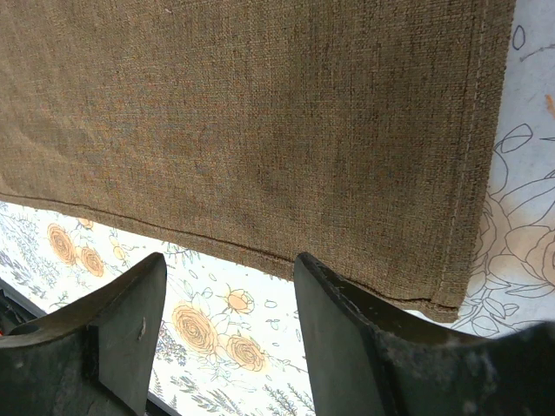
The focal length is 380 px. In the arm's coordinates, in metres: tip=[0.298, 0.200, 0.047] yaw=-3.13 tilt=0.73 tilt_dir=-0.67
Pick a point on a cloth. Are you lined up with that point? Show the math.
Cloth: pixel (259, 130)
Where the gripper would land if lowered vertically: (279, 221)
Error right in the image: about -0.012 m
Error up in the image: about 0.042 m
Image right, in the arm's axes = (cos(yaw), sin(yaw)) = (cos(-3.13), sin(-3.13)) = (-1.000, -0.012)
Image up, in the arm's axes = (-sin(yaw), cos(yaw)) = (0.012, -1.000)
Move = error right * image right + error up * image up = -0.012 * (-1.000, -0.012) + 0.042 * (0.012, -1.000) = (0.013, -0.042) m
Target = tip + move = (0.298, 0.200) + (0.013, -0.042) = (0.311, 0.158) m
Distance to move = sqrt(0.013^2 + (-0.042)^2) = 0.044 m
Lined up (within 0.02 m)? 0.044 >= 0.02, so no
